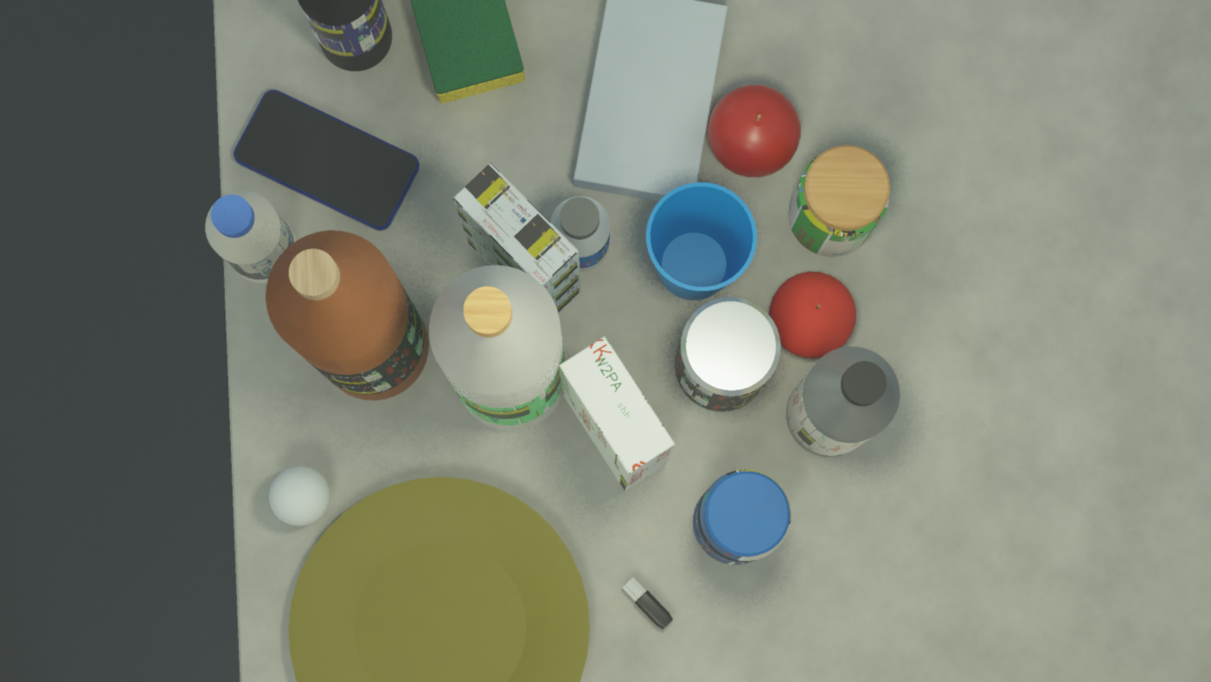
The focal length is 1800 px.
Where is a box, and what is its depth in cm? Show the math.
Pixel: (650, 97)
Opposite edges: (590, 85), (710, 106)
Size in pixels = sqrt((710 - 590)^2 + (106 - 85)^2) = 122 px
True size: about 9.7 cm
Distance from the camera = focal length * true size / size in pixels = 1800 * 9.7 / 122 = 143.1 cm
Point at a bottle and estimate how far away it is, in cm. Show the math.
Pixel: (247, 234)
Opposite edges: (224, 260), (273, 207)
Size in pixels = sqrt((273 - 224)^2 + (260 - 207)^2) = 72 px
True size: about 5.4 cm
Distance from the camera = focal length * true size / size in pixels = 1800 * 5.4 / 72 = 135.0 cm
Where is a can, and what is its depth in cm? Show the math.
Pixel: (727, 353)
Opposite edges: (684, 327), (768, 380)
Size in pixels = sqrt((768 - 684)^2 + (380 - 327)^2) = 99 px
True size: about 7.3 cm
Distance from the camera = focal length * true size / size in pixels = 1800 * 7.3 / 99 = 132.7 cm
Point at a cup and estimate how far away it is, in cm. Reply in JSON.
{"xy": [701, 239], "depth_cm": 144.6}
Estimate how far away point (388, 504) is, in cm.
140.3
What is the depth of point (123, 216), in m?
2.31
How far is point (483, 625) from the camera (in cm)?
139.9
